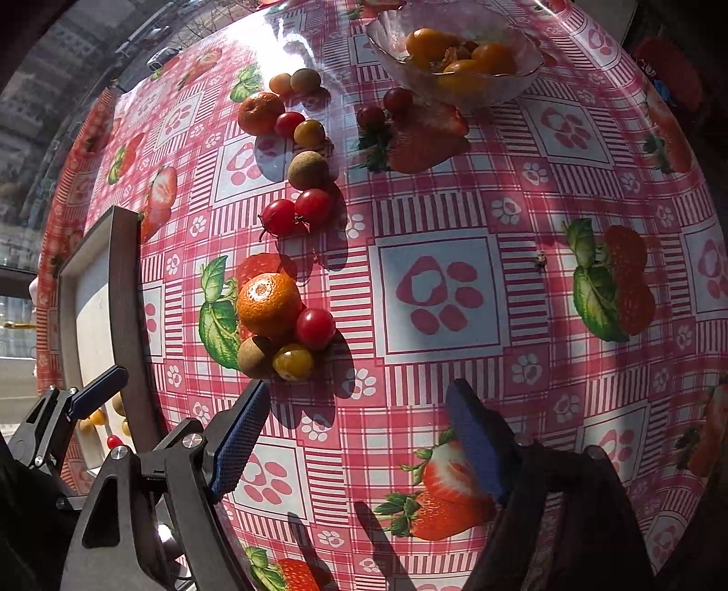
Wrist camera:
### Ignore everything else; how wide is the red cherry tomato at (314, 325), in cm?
I'd say 2.1 cm.

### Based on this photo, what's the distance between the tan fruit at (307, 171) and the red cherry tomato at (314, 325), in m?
Approximately 0.093 m.

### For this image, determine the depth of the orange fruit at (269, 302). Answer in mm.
It's about 141 mm away.

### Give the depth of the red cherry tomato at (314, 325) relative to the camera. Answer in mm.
It's 146 mm away.

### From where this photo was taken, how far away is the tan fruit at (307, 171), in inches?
Somewhere near 6.0 in.

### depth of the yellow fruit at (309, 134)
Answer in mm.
It's about 161 mm away.

